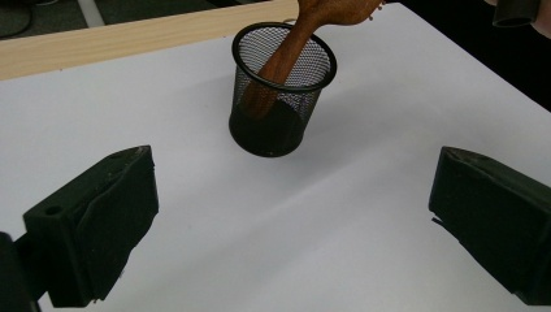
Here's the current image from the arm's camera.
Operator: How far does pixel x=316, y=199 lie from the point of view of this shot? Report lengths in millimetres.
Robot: 277 mm
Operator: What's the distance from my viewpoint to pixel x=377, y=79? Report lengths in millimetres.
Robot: 403 mm
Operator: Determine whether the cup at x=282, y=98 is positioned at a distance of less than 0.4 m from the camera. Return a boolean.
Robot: true
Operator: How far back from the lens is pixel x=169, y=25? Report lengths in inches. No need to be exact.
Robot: 16 in
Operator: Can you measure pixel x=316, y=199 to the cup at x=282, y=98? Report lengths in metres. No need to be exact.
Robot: 0.11 m
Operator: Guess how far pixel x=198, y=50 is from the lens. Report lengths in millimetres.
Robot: 366 mm
